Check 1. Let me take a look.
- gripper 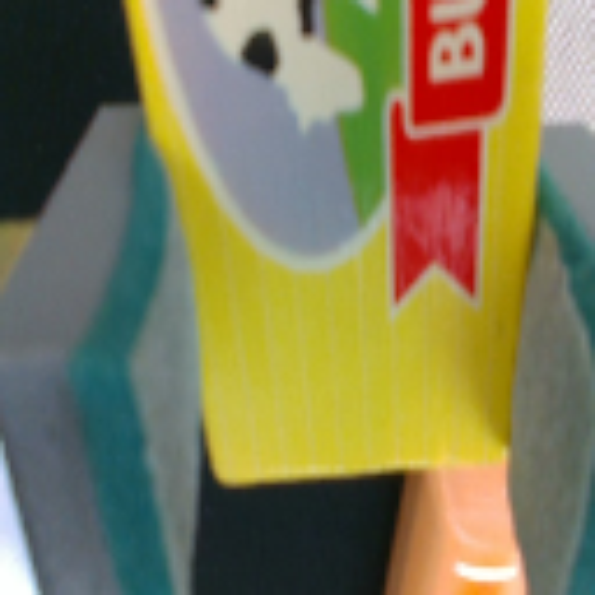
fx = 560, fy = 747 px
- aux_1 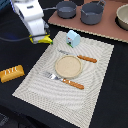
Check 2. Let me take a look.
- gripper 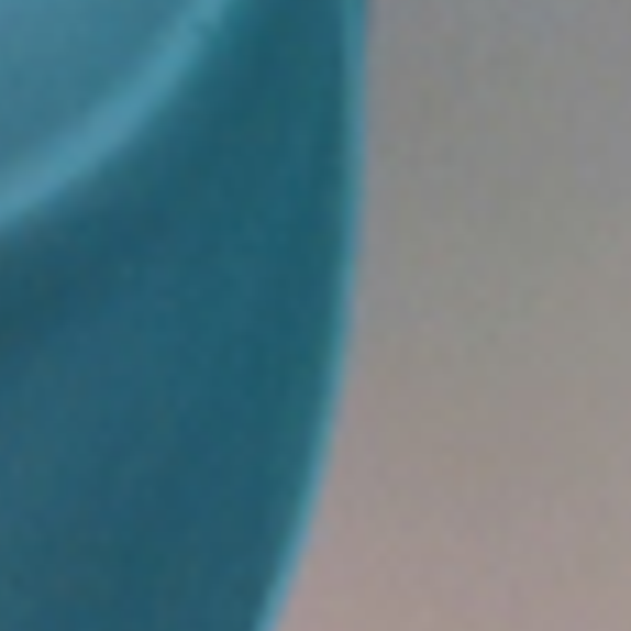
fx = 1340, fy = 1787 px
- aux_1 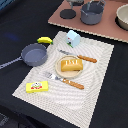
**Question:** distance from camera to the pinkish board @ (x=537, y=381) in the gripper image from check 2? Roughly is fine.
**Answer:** 110mm.

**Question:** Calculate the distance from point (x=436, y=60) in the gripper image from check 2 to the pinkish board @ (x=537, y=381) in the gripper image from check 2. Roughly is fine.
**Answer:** Estimated: 22mm.

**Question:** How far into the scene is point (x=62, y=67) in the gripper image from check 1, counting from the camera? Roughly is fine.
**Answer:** Around 149mm.

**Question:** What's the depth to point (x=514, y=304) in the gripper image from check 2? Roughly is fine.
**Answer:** 108mm.

